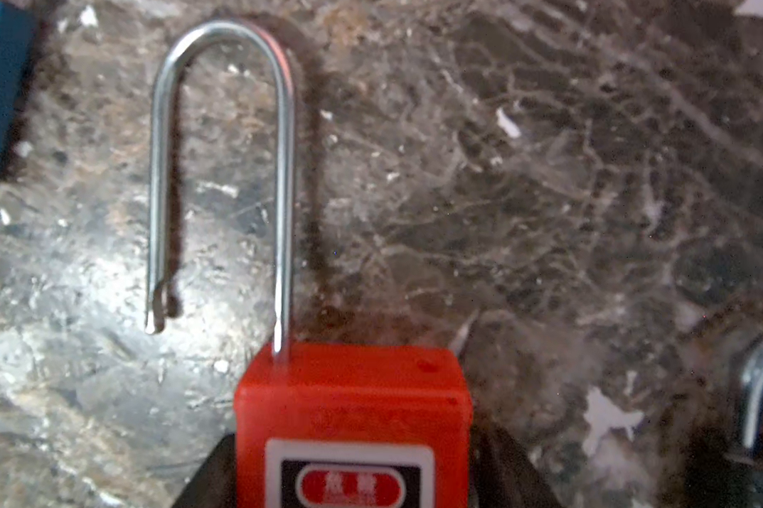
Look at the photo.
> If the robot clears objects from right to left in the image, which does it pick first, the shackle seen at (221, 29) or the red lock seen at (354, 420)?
the red lock
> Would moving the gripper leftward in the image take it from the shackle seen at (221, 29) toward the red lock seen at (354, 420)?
no
